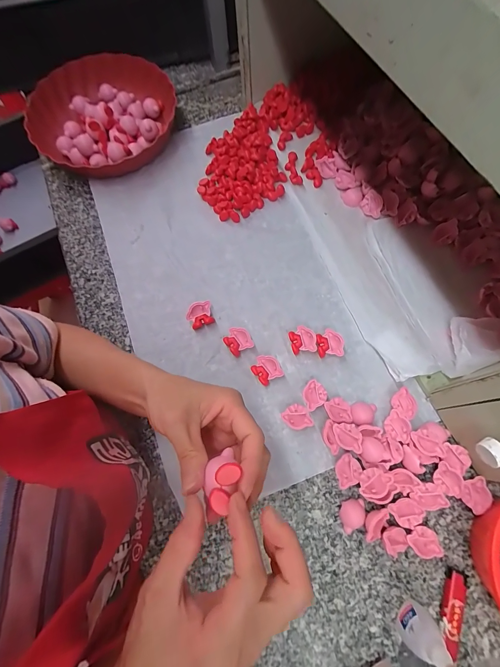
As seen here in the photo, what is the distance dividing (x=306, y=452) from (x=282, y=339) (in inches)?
5.71

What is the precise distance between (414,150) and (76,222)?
52.8cm

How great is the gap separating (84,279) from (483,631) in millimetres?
635

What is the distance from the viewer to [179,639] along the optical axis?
0.521 feet

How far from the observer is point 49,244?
62.3 centimetres

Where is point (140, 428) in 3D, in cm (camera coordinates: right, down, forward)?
(-13.8, 12.0, 37.8)

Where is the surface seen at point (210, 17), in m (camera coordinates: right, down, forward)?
(-0.064, -0.514, 0.486)

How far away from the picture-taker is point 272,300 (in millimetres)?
427

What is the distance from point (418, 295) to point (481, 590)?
332 mm

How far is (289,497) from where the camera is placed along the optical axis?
34.7 centimetres

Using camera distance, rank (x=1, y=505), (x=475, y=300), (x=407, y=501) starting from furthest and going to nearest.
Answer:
(x=475, y=300) > (x=407, y=501) > (x=1, y=505)

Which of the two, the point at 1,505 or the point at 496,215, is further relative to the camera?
the point at 496,215

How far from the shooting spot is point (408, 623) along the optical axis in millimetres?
289

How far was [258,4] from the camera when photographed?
1.393 feet

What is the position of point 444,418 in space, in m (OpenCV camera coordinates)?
(0.234, 0.102, 0.358)

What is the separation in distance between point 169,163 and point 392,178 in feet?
1.182

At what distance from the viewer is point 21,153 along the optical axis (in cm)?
82.9

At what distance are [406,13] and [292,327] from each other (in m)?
0.300

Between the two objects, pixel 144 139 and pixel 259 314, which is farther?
pixel 144 139

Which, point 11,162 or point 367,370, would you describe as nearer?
point 367,370

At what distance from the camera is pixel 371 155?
0.453 meters

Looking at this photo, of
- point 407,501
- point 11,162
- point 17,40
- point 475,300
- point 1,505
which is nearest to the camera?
point 1,505

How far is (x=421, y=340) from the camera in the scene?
0.376 meters
